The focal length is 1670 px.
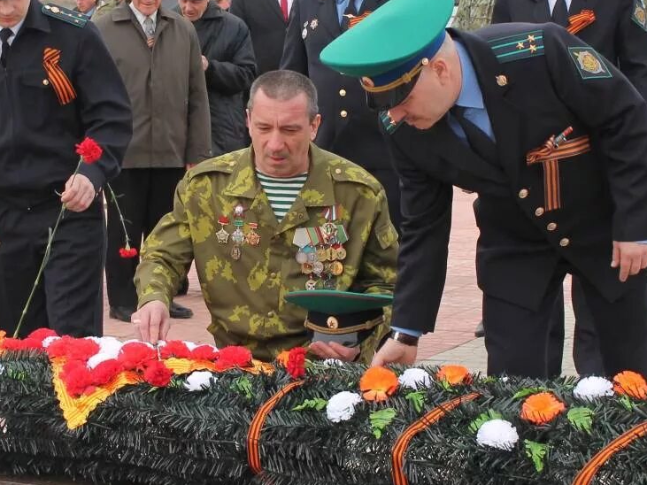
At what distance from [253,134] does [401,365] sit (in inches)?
41.4

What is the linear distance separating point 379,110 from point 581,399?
92 cm

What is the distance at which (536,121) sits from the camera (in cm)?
445

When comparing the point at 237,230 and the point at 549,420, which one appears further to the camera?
the point at 237,230

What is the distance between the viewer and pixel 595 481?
4.06 meters

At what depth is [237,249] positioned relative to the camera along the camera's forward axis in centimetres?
527

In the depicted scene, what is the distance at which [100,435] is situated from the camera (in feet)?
15.6

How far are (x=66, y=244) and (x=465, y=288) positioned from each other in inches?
152

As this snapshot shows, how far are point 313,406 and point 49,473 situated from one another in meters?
0.98

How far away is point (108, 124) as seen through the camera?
232 inches

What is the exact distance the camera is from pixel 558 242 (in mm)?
4610

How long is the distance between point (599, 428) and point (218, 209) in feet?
5.33

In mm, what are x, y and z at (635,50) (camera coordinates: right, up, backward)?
(1169, 723, -6282)

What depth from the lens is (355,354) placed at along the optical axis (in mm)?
5109

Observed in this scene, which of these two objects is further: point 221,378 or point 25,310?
point 25,310

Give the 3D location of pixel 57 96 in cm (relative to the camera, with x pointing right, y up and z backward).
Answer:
(-94, 51, -585)

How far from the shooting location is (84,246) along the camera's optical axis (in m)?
5.82

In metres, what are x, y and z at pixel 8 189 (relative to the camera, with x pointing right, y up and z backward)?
(-1.11, 0.18, -5.85)

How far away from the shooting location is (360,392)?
14.6ft

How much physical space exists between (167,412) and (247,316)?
2.39 ft

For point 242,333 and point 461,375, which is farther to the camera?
point 242,333
